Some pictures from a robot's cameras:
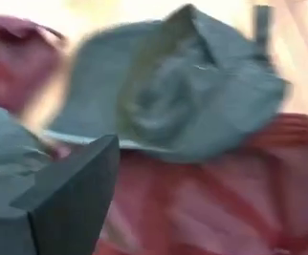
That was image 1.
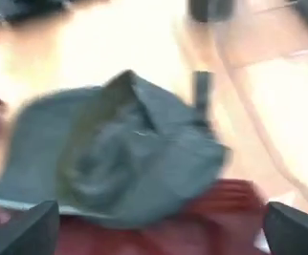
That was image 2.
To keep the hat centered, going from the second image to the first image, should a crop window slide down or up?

up

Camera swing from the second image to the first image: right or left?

left

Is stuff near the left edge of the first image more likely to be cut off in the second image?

yes

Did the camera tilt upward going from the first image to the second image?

yes

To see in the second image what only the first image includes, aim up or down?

down

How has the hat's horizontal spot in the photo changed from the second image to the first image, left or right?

right

